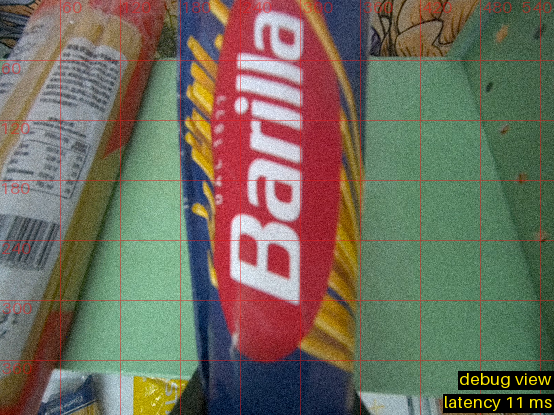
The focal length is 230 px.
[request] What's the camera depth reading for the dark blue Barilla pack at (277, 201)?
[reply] ~2.2 inches
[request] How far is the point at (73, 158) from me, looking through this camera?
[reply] ~4.5 inches
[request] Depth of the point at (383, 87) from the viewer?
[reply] ~6.5 inches
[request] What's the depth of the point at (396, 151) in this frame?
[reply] ~5.8 inches
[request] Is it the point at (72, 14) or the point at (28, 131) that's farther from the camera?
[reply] The point at (72, 14)
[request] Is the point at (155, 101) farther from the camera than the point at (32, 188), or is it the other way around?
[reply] The point at (155, 101)
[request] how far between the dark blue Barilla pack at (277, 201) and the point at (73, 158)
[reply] ~4.7 inches
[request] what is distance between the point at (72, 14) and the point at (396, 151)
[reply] ~8.4 inches
